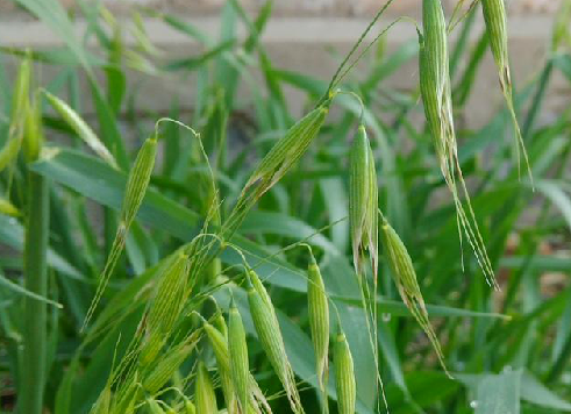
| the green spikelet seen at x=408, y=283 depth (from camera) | 0.373 meters |
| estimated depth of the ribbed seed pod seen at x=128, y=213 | 0.375 meters |
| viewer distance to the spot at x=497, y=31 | 0.365 meters |
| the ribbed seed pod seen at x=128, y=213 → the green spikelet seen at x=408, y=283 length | 0.071 meters |
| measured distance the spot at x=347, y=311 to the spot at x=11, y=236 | 0.124 meters |
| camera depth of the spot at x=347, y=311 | 0.489 meters |
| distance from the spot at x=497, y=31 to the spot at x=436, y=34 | 0.020 meters |
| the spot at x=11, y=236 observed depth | 0.530 meters |
